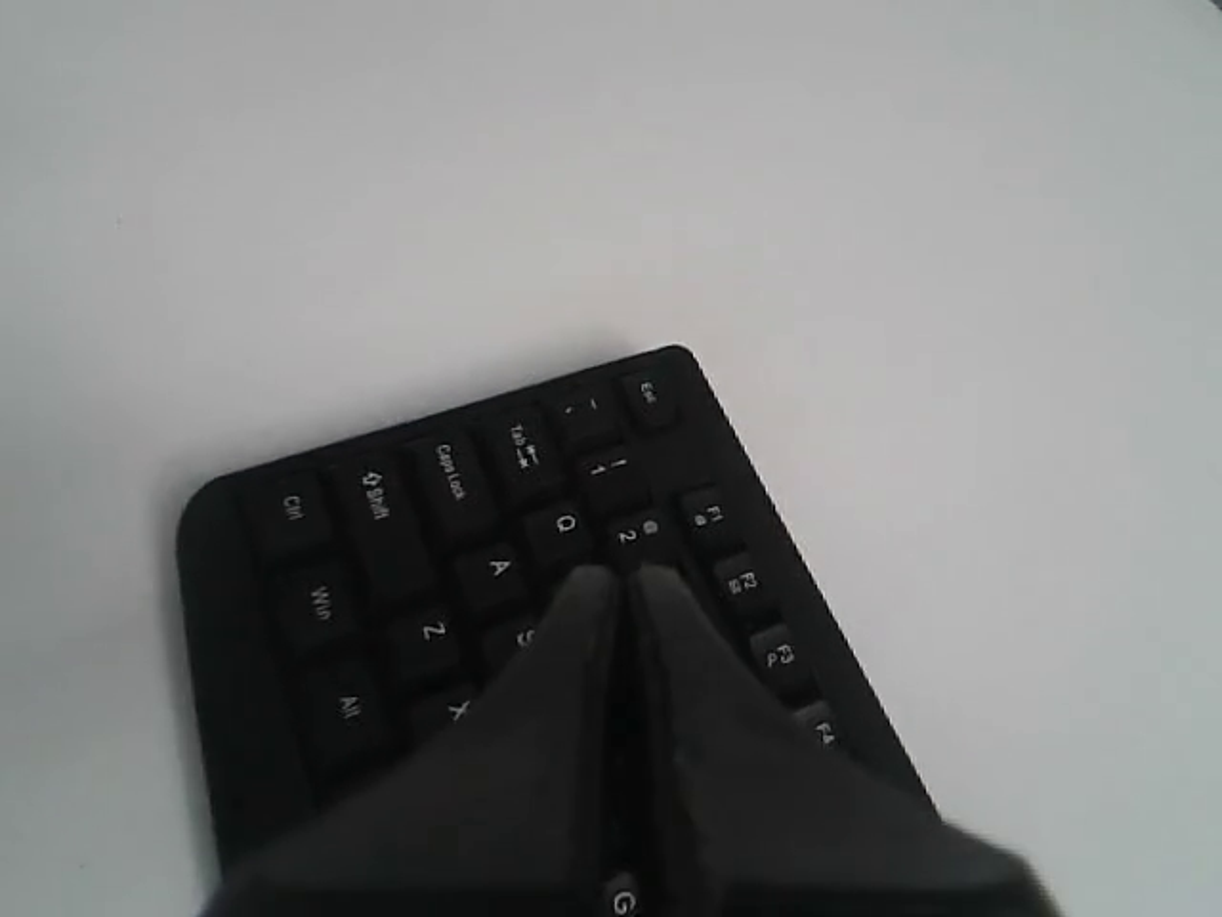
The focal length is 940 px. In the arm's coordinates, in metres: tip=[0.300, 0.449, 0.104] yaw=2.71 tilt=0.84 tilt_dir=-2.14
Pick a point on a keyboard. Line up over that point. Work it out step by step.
Keyboard: at (380, 554)
Going straight down, the gripper lands at: (532, 784)
Error right in the image ≈ -0.039 m
Error up in the image ≈ 0.047 m
Image right, in the arm's axes = (cos(yaw), sin(yaw)) = (cos(2.71), sin(2.71)) = (-0.908, 0.418)
Image up, in the arm's axes = (-sin(yaw), cos(yaw)) = (-0.418, -0.908)
Move = error right × image right + error up × image up = -0.039 × (-0.908, 0.418) + 0.047 × (-0.418, -0.908) = (0.016, -0.059) m
Target = tip + move = (0.300, 0.449) + (0.016, -0.059) = (0.316, 0.390) m
Length of the move = √(0.016² + (-0.059)²) = 0.061 m
Already lined up (within 0.02 m)? 0.061 ≥ 0.02, so no
